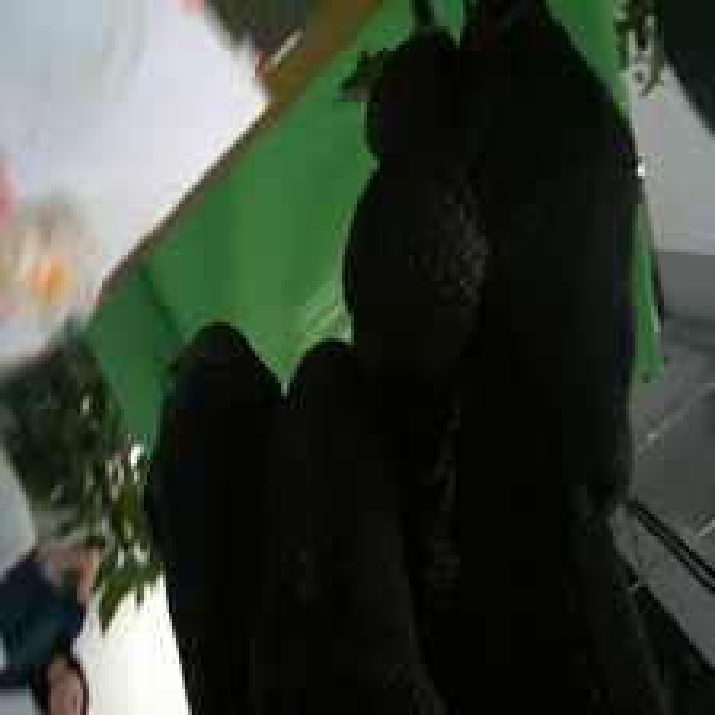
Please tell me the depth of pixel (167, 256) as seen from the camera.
1.319 m

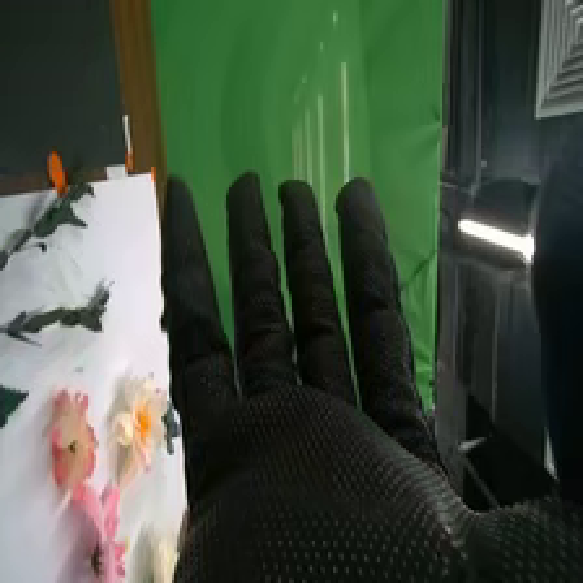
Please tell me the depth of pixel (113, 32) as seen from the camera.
0.360 m

